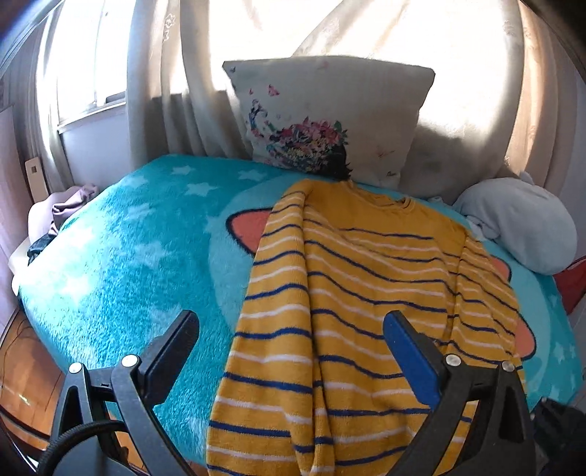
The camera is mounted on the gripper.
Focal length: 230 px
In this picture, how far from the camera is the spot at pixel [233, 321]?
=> 182 mm
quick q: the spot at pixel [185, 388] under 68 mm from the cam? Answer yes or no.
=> no
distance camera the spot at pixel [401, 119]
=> 397 mm
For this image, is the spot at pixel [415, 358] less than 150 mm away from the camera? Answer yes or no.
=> yes
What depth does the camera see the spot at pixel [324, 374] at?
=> 140 mm
